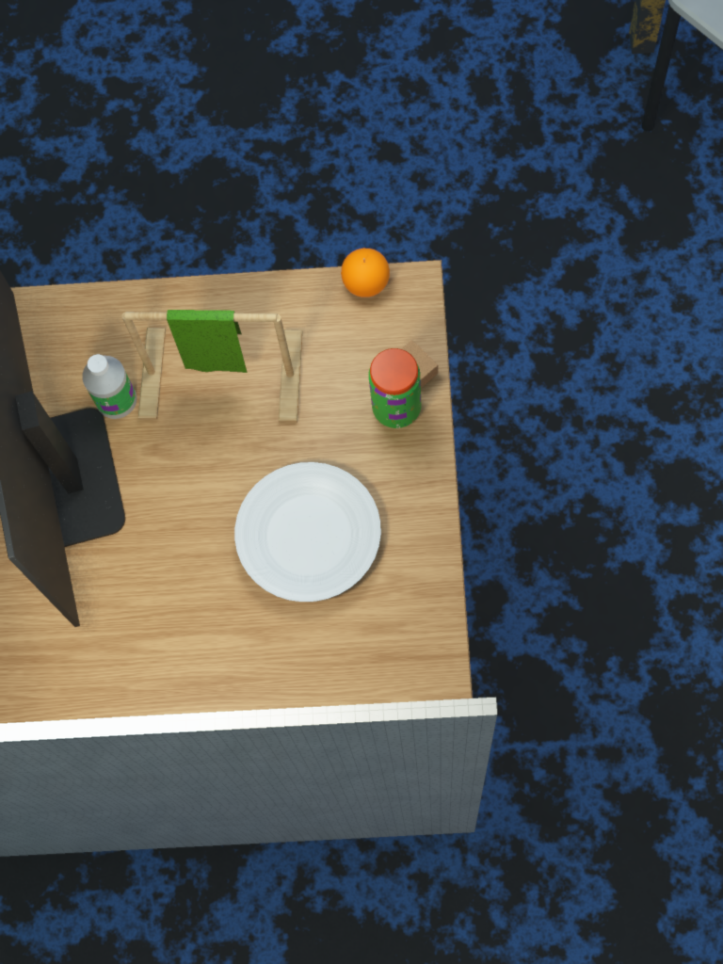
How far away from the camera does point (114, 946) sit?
2.745 m

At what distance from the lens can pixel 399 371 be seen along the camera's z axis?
2.189 m

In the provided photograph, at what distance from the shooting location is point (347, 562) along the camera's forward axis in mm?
2233

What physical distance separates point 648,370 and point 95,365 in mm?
1338

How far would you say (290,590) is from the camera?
2.213m

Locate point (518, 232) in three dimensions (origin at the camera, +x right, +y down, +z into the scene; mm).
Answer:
(347, -554, 3218)

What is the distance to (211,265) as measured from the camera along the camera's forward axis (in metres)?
3.229

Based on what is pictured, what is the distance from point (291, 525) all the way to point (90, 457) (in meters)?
0.342

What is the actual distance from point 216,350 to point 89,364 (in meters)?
0.195

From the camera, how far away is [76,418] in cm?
233.7

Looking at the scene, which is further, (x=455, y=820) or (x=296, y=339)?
(x=455, y=820)

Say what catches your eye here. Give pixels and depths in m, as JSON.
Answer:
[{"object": "plate", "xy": [307, 532], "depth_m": 2.258}, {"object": "monitor", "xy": [29, 477], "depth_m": 2.011}]

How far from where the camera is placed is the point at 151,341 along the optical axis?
237.5cm

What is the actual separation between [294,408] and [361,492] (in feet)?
0.603

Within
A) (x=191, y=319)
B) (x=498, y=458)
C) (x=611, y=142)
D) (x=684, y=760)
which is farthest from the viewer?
(x=611, y=142)

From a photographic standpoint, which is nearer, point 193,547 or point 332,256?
point 193,547

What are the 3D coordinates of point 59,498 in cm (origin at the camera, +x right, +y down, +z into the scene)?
(-47.6, 2.6, 229.2)

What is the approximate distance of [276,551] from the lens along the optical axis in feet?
7.381
